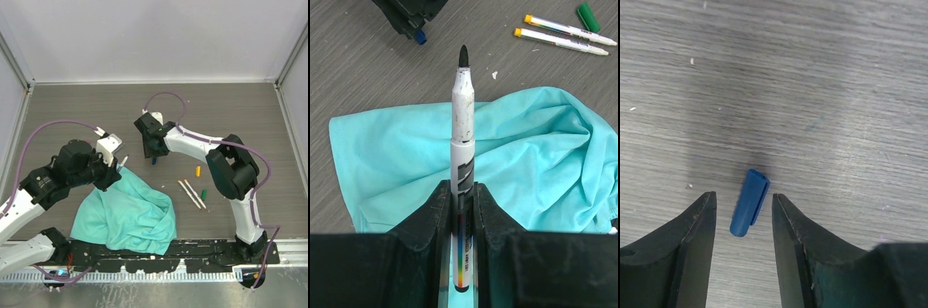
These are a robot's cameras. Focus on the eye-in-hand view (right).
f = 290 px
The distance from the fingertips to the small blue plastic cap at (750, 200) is 0.8 in.
